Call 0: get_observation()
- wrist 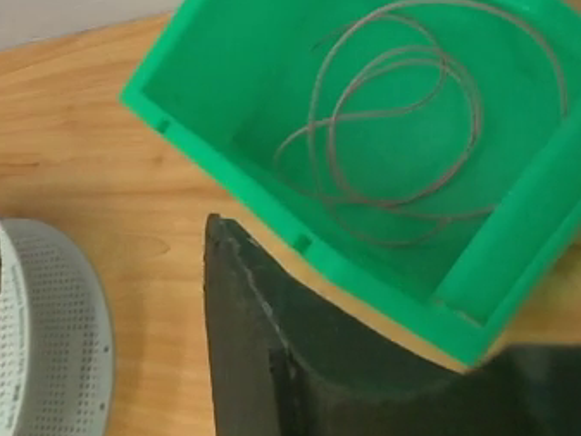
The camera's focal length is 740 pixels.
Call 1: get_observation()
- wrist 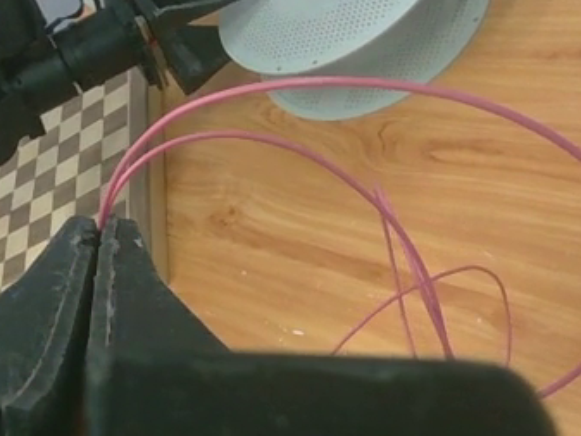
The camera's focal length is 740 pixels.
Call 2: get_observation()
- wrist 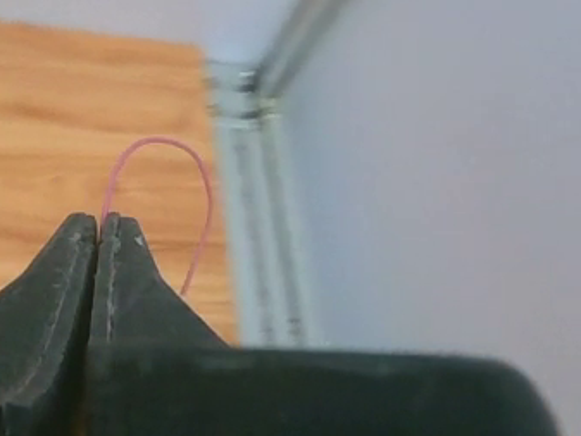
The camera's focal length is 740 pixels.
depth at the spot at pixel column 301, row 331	0.592 m.
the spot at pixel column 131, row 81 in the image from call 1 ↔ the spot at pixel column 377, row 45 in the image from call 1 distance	0.284 m.
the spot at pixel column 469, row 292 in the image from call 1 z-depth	0.467 m.
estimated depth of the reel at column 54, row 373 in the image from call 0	0.383 m.
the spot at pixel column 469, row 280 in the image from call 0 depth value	0.285 m.
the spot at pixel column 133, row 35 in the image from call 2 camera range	0.627 m.
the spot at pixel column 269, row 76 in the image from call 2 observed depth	0.676 m.
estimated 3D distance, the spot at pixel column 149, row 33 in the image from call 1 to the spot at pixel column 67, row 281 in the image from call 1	0.500 m.
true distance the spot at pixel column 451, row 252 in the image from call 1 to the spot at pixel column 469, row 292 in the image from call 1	0.029 m.
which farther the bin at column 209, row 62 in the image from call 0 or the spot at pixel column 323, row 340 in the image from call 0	The bin at column 209, row 62 in the image from call 0.
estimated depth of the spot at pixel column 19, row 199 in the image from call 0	0.471 m.
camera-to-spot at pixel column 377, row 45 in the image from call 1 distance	0.526 m.
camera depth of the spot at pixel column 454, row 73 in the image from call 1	0.548 m.
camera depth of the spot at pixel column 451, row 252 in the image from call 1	0.486 m.
